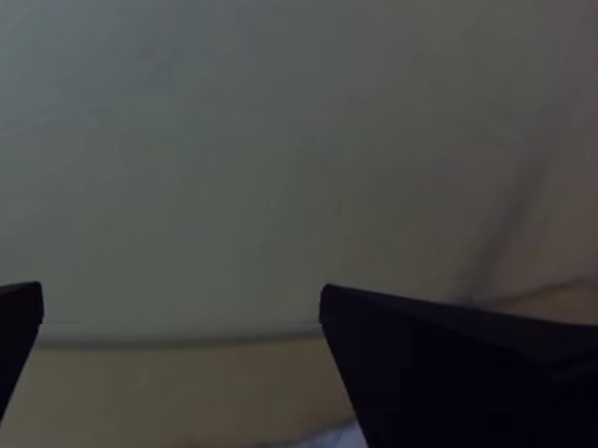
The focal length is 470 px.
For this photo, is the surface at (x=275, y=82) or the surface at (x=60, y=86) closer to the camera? the surface at (x=60, y=86)
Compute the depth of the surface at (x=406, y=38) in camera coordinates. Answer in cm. 52.3 cm
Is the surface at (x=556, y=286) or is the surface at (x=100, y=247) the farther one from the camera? the surface at (x=556, y=286)
